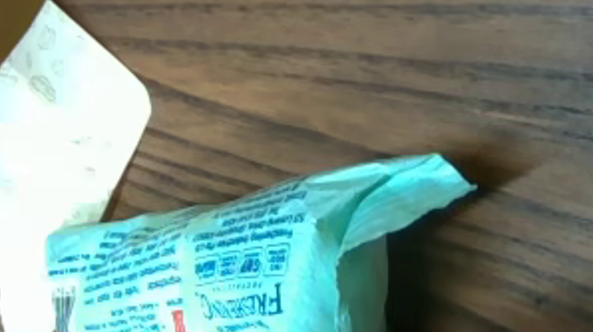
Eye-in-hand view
[request] How far back from the lens is point (104, 251), in millimeters? Digits only.
[reply] 135
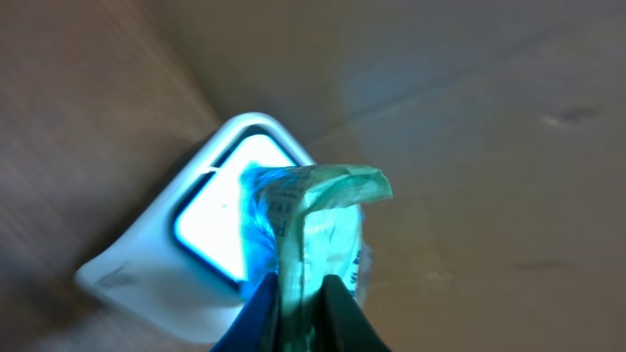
[request] How far back from the lens is point (388, 74), in millimeters? Digits only.
[reply] 199
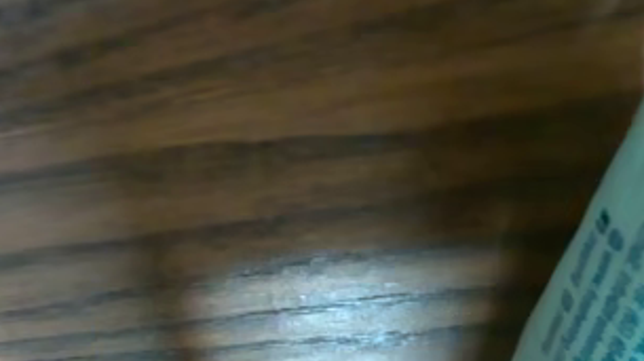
[request] How far back from the lens is point (362, 43), in millimeters? Digits only.
[reply] 64
